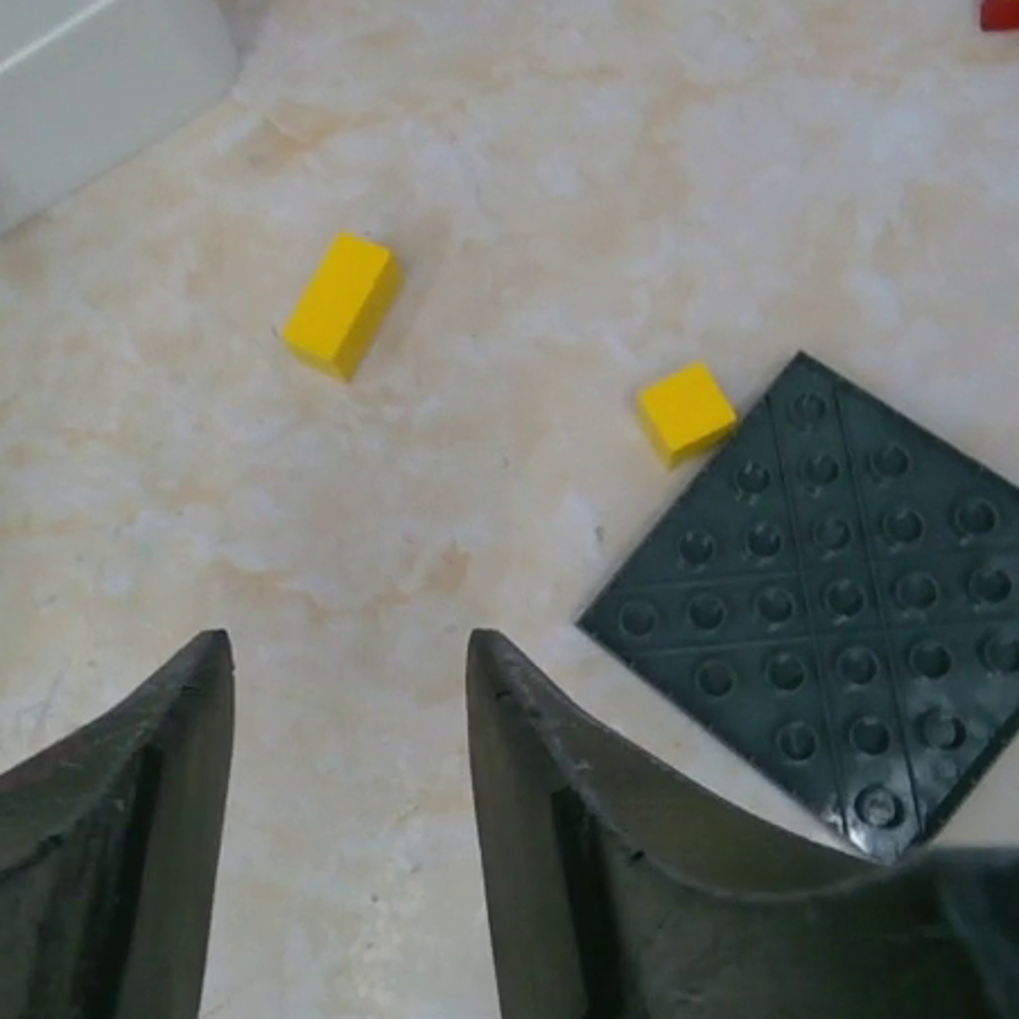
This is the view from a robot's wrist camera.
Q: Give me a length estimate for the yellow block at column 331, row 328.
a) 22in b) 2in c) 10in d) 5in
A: b
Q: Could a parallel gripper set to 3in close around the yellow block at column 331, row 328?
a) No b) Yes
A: b
